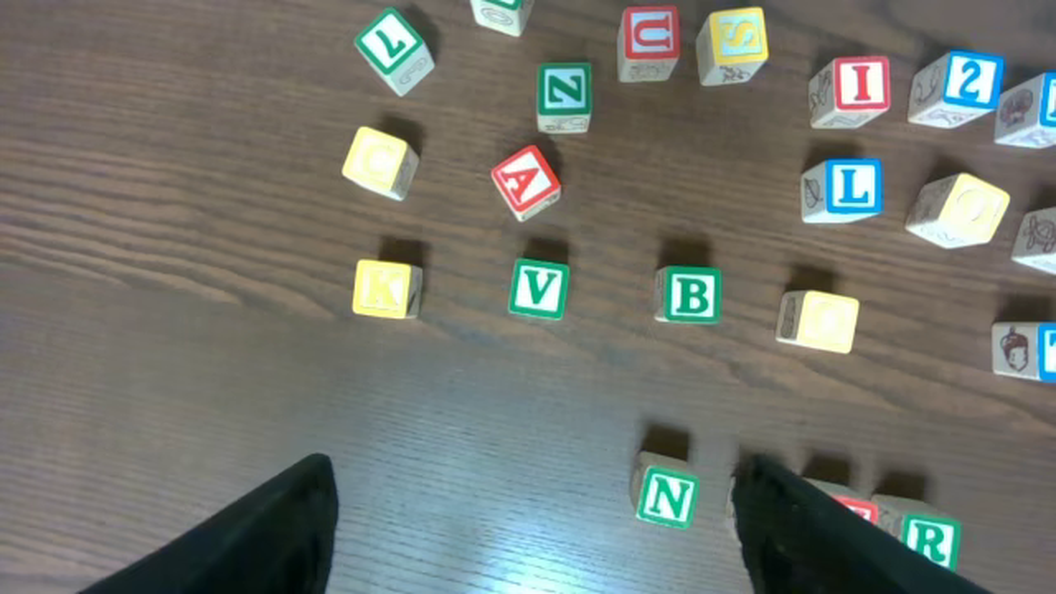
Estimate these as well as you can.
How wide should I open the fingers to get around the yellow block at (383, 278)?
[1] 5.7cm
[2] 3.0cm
2
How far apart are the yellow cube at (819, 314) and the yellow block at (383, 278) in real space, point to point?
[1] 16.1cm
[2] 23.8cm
2
